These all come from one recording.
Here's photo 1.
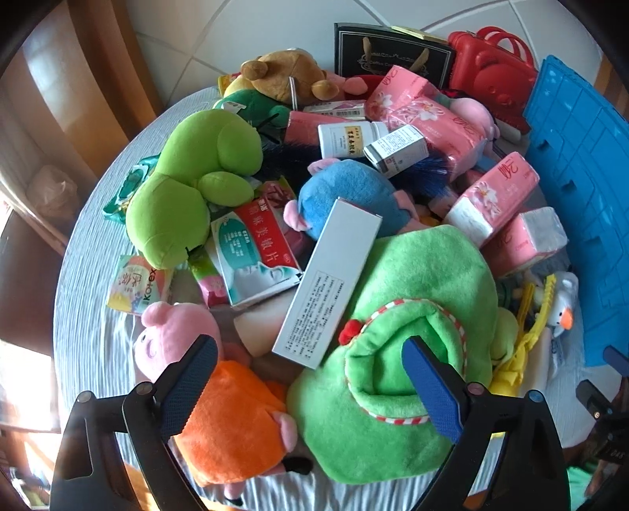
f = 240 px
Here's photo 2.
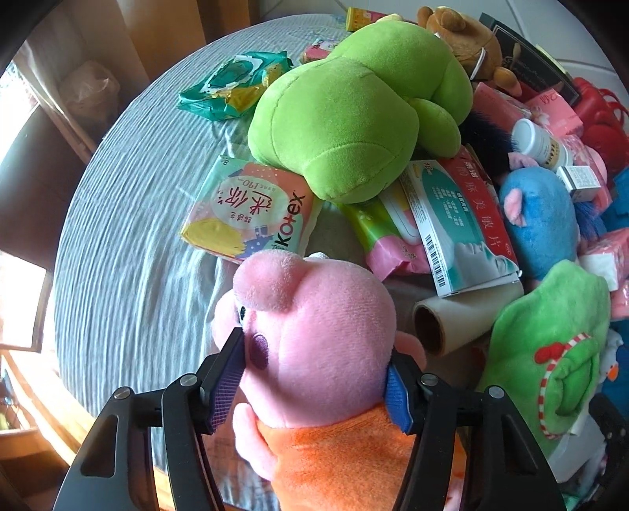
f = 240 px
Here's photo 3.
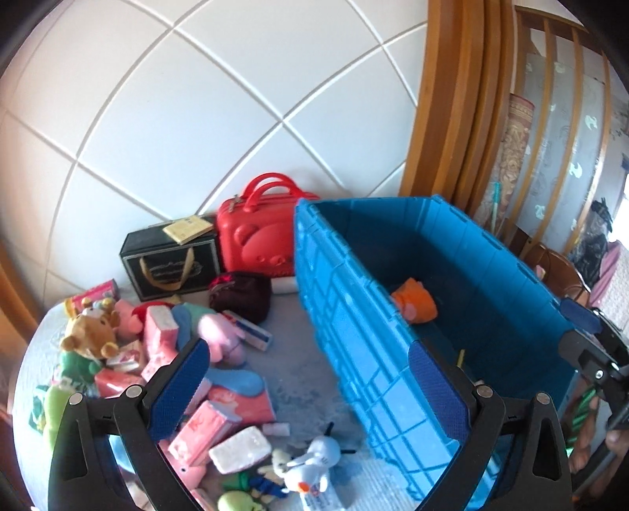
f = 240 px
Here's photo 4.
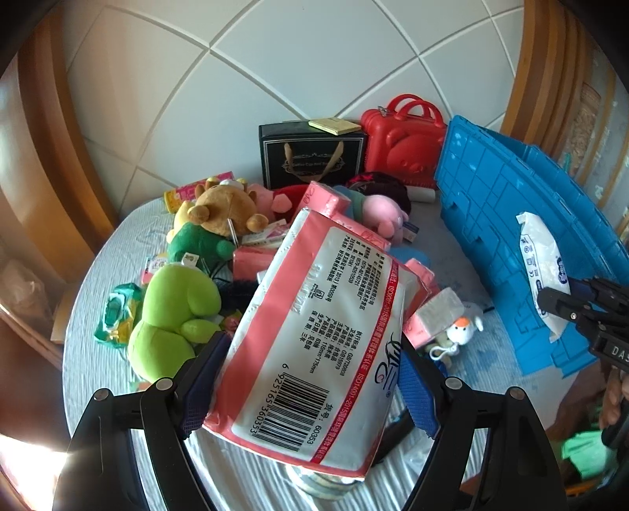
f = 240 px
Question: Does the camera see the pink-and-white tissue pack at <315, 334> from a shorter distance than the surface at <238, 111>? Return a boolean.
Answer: True

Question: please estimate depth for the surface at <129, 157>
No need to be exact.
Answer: Roughly 52 cm.

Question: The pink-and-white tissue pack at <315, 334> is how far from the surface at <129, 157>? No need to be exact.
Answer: Close to 79 cm.

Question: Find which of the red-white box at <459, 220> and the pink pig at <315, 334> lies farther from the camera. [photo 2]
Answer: The red-white box, it's more distant.

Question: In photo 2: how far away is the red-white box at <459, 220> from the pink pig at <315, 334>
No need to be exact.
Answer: My estimate is 13 cm.

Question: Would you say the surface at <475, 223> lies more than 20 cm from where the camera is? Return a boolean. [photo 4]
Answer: True

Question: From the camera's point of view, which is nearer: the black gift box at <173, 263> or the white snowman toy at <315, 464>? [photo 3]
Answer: Closer: the white snowman toy

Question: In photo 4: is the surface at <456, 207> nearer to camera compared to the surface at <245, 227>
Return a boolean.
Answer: False

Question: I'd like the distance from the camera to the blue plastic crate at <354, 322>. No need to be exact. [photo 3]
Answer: Maybe 31 cm.

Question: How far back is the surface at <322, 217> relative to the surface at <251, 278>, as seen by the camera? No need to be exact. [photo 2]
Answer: 9 cm more distance.

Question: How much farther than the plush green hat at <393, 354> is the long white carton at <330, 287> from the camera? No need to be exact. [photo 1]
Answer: Roughly 3 cm.

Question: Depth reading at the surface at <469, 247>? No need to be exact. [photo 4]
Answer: Depth: 50 cm.

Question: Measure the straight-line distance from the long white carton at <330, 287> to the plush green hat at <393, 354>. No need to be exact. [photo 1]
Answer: The distance is about 7 cm.

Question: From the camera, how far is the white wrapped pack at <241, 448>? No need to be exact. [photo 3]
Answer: Looks like 27 cm.

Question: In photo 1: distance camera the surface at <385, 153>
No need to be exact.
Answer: Close to 21 cm.

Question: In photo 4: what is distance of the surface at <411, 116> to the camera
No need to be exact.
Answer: It's 54 cm away.

